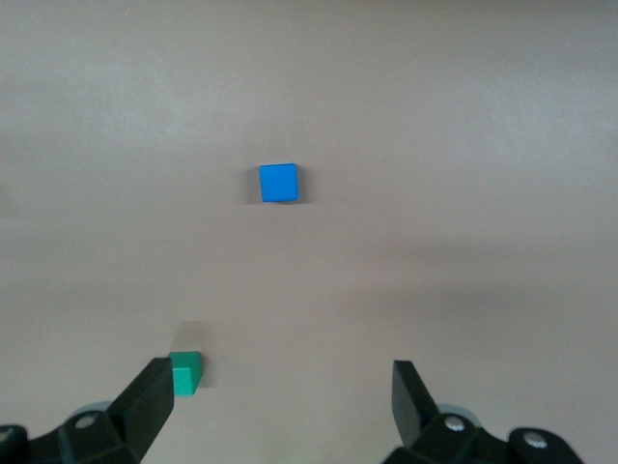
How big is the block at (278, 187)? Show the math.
Actual size: about 5.0 cm
Opposite edges: (277, 165), (280, 201)
Size in pixels = sqrt((280 - 277)^2 + (201 - 165)^2) = 36 px
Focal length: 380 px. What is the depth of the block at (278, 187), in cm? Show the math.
Distance from the camera = focal length * actual size / size in pixels = 380 * 5.0 / 36 = 52.8 cm
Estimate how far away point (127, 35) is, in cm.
51.6
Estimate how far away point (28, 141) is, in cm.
54.1
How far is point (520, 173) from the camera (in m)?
0.568
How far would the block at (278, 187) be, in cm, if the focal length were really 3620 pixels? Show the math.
Distance from the camera = focal length * actual size / size in pixels = 3620 * 5.0 / 36 = 502.8 cm
